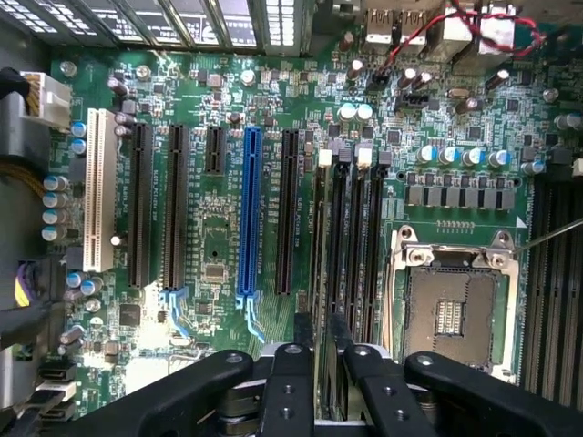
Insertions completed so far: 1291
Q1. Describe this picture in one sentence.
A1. A black robot gripper reaches over a green computer motherboard with several expansion slots, memory slots and a CPU socket.

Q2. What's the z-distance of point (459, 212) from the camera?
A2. roughly 19.8 cm

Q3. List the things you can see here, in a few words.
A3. Motherboard, expansion slots, memory slots, CPU socket, capacitors, wires, gripper

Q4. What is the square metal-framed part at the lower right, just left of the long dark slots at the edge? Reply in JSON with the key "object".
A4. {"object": "CPU socket"}

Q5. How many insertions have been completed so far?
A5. 1291 insertions have been completed so far.

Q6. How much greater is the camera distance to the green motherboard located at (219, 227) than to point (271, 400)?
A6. roughly 11.5 cm

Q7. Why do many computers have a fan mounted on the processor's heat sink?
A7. The fan blows air across the heat sink to carry heat away and keep the processor from overheating.

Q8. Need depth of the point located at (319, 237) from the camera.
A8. roughly 19.5 cm

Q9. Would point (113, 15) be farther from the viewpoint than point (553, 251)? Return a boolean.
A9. false

